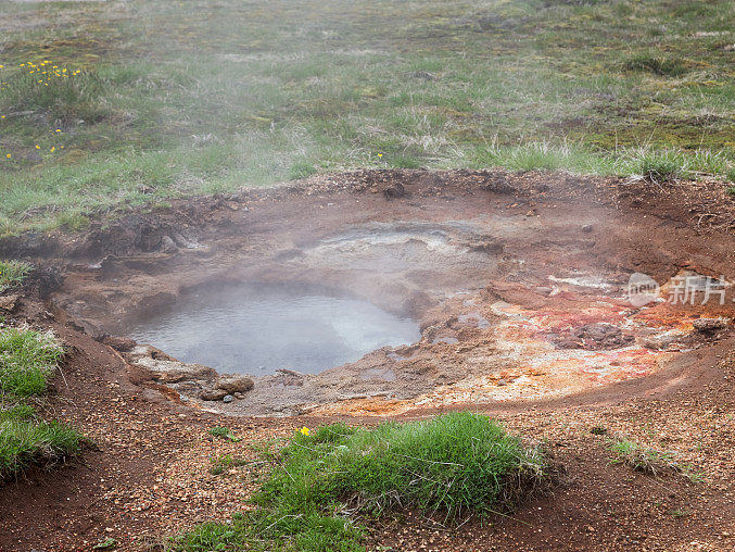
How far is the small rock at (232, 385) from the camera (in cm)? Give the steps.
Edge pixels: (214, 385), (254, 383)
Physical size ≈ 30.1 cm
Size in pixels = √((254 - 214)² + (385 - 383)²) = 40 px
Focal length ≈ 660 px
Depth = focal length × physical size / size in pixels = 660 × 30.1 / 40 = 496.6 cm
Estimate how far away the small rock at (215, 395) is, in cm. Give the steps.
Edge pixels: (198, 396), (228, 394)
Physical size ≈ 21.7 cm
Size in pixels = √((228 - 198)² + (396 - 394)²) = 30 px
Depth = focal length × physical size / size in pixels = 660 × 21.7 / 30 = 477.4 cm
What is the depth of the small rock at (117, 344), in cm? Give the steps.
Edge pixels: (102, 342), (136, 344)
Physical size ≈ 27.8 cm
Size in pixels = √((136 - 102)² + (344 - 342)²) = 34 px
Depth = focal length × physical size / size in pixels = 660 × 27.8 / 34 = 539.6 cm
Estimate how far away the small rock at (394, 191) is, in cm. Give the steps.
Edge pixels: (383, 194), (409, 191)
Physical size ≈ 32.6 cm
Size in pixels = √((409 - 383)² + (194 - 191)²) = 26 px
Depth = focal length × physical size / size in pixels = 660 × 32.6 / 26 = 827.5 cm
